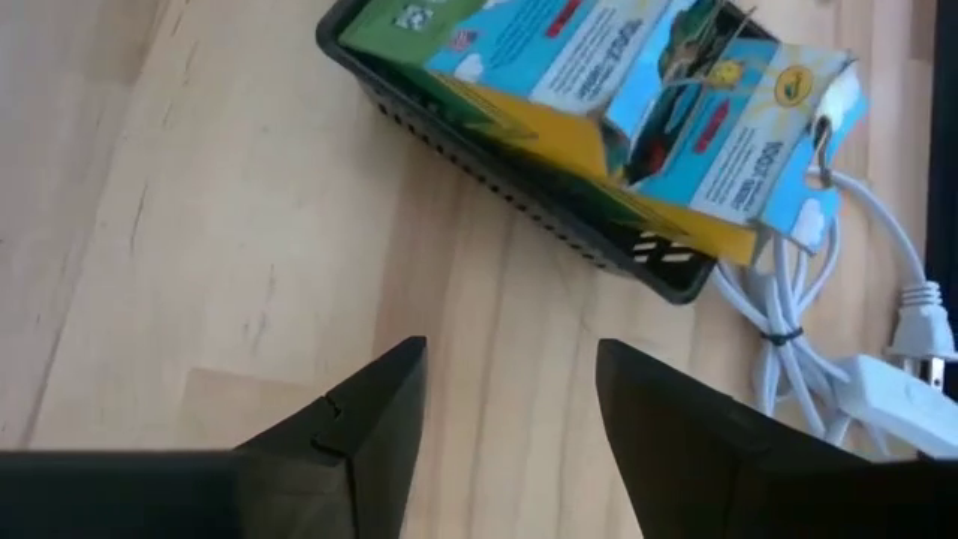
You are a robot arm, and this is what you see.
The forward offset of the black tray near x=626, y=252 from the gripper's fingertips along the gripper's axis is 69 mm.
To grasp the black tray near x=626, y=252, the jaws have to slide right.
